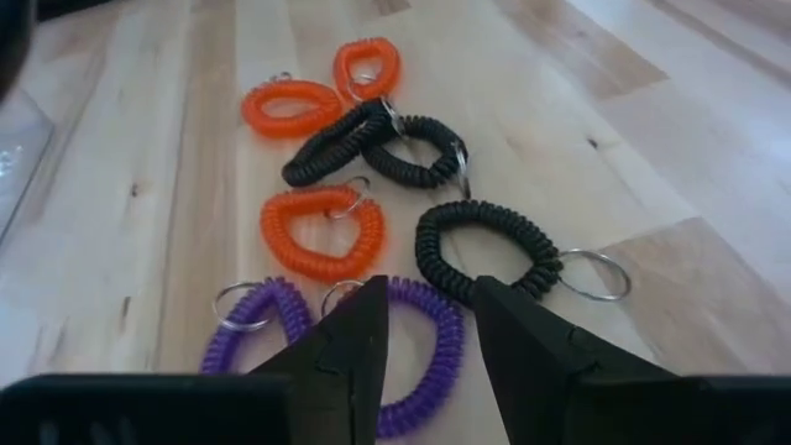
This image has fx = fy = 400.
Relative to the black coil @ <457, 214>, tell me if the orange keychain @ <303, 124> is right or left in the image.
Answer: Left.
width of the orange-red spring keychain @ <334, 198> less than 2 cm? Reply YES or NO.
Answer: NO.
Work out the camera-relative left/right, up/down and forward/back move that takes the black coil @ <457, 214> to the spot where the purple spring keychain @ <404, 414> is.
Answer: 2.2 cm left / 6.4 cm down / 3.8 cm back.
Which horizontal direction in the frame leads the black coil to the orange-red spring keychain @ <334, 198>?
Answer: Left.
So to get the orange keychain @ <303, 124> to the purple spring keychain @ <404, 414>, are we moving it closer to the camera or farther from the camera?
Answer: Closer.
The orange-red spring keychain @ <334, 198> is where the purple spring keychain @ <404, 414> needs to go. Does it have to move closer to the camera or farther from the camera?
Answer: Farther.
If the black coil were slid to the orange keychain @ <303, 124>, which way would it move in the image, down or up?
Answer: Up.
